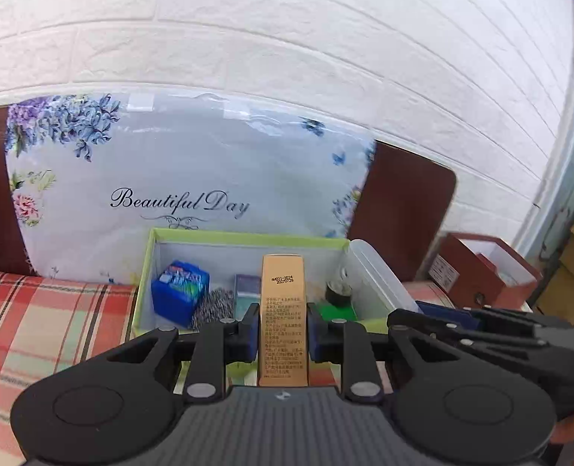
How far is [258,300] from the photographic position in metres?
0.355

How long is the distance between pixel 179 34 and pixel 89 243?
28.5cm

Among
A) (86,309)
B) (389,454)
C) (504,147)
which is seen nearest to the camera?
(389,454)

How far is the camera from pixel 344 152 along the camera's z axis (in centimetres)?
34.5

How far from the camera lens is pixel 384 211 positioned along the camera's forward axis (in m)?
0.417

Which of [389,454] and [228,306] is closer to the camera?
[389,454]

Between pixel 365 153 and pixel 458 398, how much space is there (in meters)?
0.346

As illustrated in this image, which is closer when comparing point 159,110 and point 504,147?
point 159,110

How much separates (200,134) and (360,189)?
228 millimetres

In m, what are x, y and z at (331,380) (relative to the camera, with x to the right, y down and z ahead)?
(0.054, 0.175, 0.295)

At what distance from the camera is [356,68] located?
0.310m

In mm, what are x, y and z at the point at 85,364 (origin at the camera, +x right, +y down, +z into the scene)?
(-60, 39, 60)

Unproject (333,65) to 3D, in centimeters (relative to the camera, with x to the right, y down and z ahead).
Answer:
(5.9, -21.1, 30.2)

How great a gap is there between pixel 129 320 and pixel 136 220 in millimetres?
127

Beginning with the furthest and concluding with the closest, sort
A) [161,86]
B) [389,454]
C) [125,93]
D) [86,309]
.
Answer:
1. [86,309]
2. [161,86]
3. [125,93]
4. [389,454]

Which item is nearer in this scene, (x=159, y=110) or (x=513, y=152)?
(x=159, y=110)

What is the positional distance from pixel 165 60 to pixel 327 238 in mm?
326

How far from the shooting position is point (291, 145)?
0.322 metres

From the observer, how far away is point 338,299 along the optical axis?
0.347 meters

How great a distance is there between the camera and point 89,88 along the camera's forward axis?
230 millimetres

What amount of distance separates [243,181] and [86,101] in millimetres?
215

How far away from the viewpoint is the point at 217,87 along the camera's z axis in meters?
0.283

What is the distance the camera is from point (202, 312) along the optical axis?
301mm
